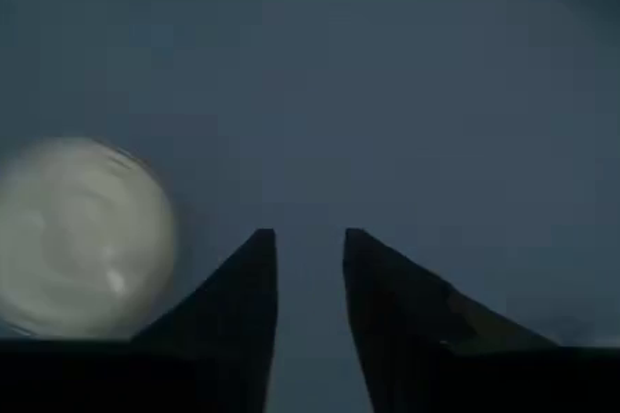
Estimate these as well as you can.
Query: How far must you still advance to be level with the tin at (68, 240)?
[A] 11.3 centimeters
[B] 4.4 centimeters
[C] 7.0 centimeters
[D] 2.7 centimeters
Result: [C]
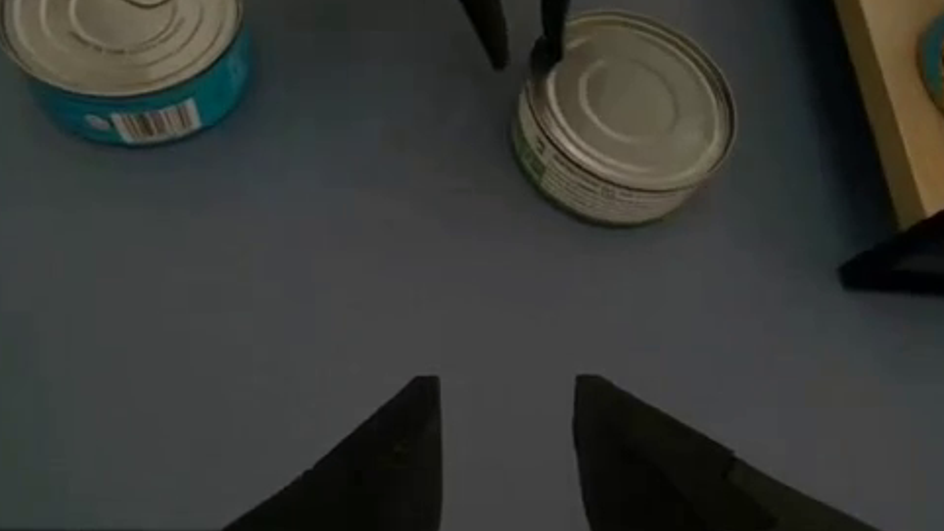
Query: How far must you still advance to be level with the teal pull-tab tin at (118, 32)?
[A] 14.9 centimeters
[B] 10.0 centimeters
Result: [A]
